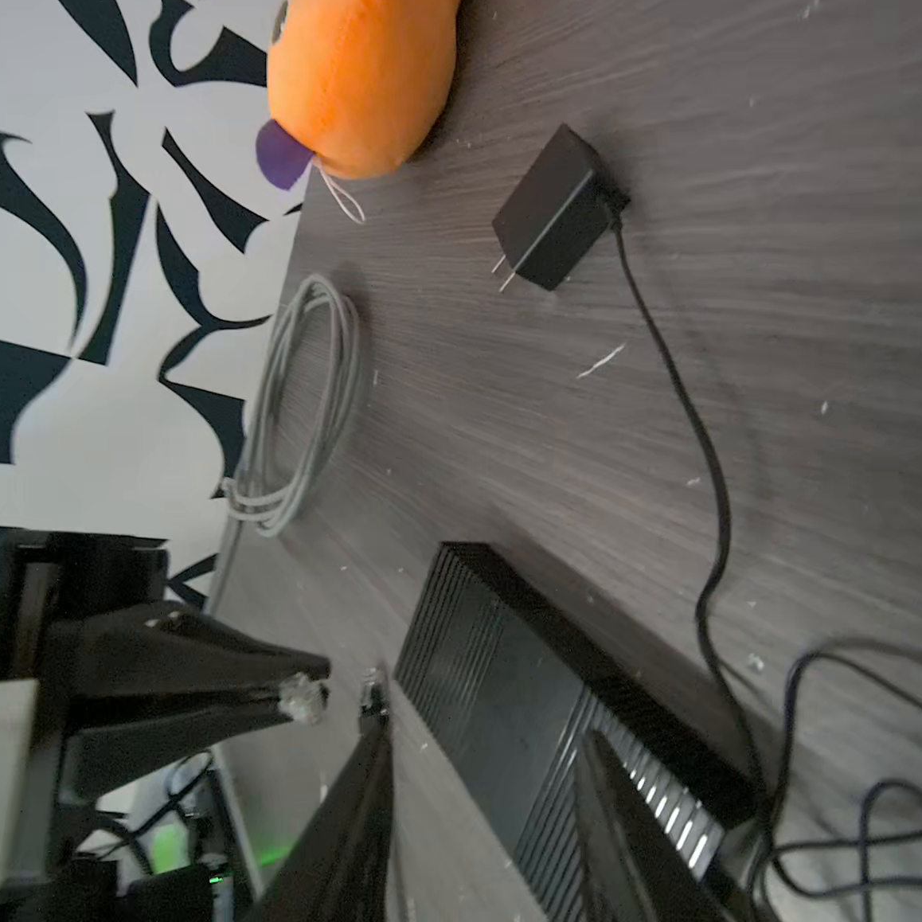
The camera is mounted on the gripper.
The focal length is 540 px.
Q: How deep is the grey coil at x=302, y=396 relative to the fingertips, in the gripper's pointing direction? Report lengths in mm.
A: 367
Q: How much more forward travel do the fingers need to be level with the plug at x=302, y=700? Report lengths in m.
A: 0.073
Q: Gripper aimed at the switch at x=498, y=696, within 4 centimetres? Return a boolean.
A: False
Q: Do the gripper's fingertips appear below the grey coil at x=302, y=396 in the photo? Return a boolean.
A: True
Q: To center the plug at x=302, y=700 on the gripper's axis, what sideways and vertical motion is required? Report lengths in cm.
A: left by 6.3; down by 7.5
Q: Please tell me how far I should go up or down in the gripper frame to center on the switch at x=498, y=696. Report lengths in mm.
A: down by 75
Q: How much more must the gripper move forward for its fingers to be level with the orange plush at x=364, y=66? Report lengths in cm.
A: 27.4
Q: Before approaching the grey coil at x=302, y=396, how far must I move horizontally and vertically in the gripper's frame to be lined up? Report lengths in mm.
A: left by 150; down by 81
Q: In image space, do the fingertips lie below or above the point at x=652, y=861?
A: Above
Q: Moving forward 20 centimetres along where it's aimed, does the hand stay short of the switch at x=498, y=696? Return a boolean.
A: False
